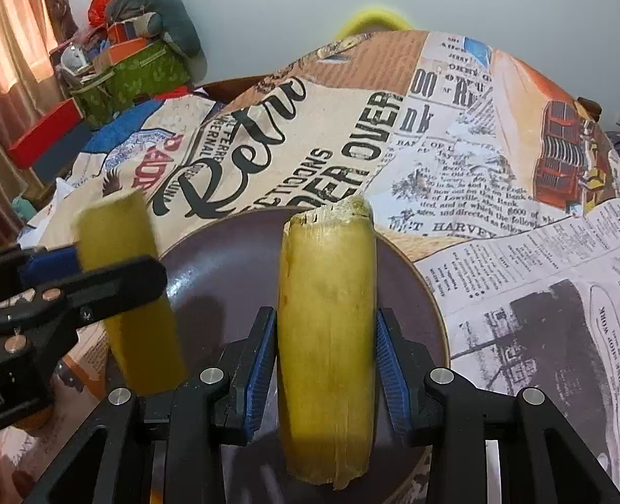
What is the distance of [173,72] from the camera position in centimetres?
128.5

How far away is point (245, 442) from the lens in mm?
66

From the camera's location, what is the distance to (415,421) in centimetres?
6.4

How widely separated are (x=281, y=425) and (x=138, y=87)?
1.517 m

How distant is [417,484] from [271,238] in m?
0.160

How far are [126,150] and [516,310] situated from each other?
91.5 centimetres

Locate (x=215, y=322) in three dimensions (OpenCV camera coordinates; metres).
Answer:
(-0.056, 0.041, 0.175)

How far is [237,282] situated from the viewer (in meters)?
0.187

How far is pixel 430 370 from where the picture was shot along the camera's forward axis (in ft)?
0.255

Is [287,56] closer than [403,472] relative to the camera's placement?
No

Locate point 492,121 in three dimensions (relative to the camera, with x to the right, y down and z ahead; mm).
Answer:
(216, -155, 303)

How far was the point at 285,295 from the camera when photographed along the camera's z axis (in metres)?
0.110

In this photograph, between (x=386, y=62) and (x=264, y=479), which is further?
(x=386, y=62)

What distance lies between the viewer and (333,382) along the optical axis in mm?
98

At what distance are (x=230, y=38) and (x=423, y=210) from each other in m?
1.474

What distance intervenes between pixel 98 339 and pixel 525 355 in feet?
0.875

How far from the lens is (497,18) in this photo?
0.797 meters

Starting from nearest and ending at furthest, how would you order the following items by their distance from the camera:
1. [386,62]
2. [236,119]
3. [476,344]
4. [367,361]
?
[367,361]
[476,344]
[236,119]
[386,62]

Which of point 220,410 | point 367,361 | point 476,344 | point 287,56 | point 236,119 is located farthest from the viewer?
point 287,56

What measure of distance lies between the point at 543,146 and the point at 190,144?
0.396m

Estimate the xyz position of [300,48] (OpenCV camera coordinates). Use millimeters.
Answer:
(-52, -910, 1190)

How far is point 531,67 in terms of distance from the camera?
35.0 centimetres

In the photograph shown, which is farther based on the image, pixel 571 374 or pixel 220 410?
pixel 571 374
